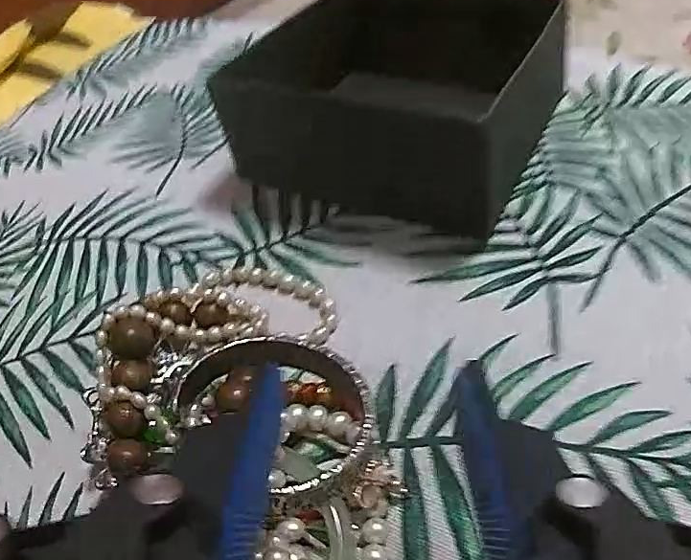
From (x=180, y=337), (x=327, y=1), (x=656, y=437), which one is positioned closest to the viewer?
(x=656, y=437)

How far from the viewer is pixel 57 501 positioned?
0.577 feet

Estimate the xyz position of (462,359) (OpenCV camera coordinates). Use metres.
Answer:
(0.038, 0.026, 0.191)

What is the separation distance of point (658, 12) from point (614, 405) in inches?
43.94

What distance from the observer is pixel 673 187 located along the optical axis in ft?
0.747

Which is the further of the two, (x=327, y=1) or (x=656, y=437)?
(x=327, y=1)

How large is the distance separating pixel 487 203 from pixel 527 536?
15.4cm

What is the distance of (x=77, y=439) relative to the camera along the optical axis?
0.193 m

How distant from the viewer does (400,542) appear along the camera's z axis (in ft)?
0.502

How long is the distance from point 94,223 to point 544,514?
0.266 meters

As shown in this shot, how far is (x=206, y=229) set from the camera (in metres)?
0.262

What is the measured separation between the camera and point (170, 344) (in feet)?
0.611

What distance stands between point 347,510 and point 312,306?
0.086 m

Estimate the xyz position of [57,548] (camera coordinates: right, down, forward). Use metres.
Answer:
(-0.042, 0.040, 0.072)

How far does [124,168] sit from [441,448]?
0.781 ft

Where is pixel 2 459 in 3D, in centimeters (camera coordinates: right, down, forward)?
(-13.0, 7.0, 19.0)

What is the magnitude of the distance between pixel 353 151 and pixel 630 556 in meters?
0.187

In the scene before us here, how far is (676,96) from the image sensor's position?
27.1 centimetres

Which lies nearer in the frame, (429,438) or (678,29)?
(429,438)

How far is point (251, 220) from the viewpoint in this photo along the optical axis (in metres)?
0.261

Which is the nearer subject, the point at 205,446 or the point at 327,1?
the point at 205,446

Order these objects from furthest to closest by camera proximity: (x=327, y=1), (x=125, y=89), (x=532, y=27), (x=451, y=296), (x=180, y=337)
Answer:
(x=125, y=89) → (x=327, y=1) → (x=532, y=27) → (x=451, y=296) → (x=180, y=337)

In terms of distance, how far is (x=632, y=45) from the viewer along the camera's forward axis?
89.3 centimetres
